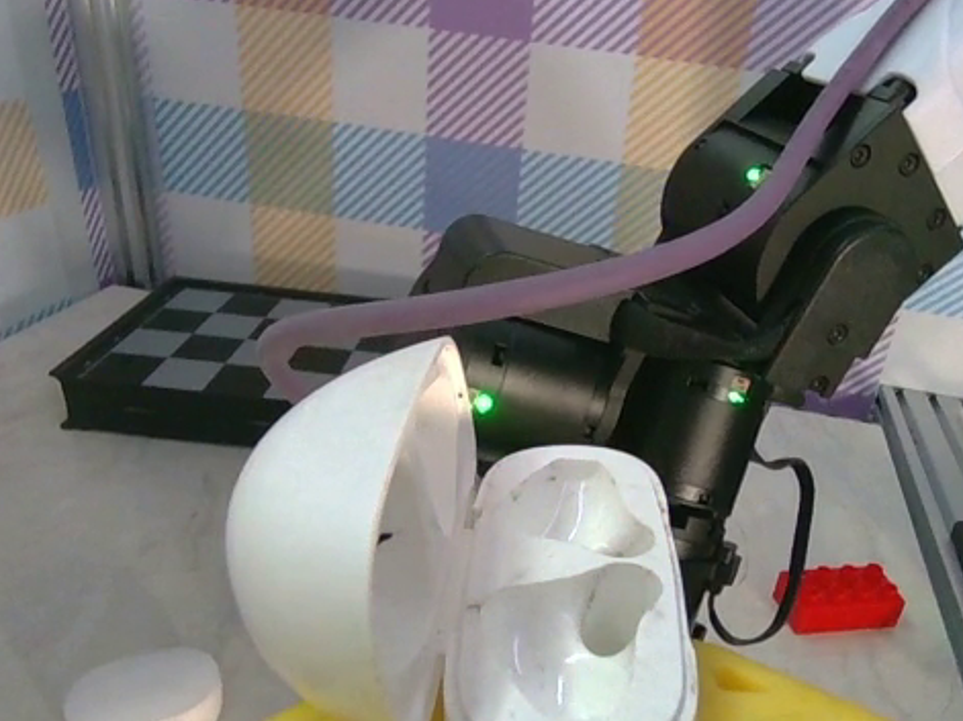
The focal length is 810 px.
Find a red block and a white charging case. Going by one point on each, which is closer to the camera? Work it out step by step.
Red block: at (843, 599), depth ≈ 44.3 cm
White charging case: at (393, 583), depth ≈ 6.6 cm
Compare the depths: 6.6 < 44.3
Answer: white charging case
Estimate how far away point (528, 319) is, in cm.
22.5
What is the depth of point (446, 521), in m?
0.075
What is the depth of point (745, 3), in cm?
62.3
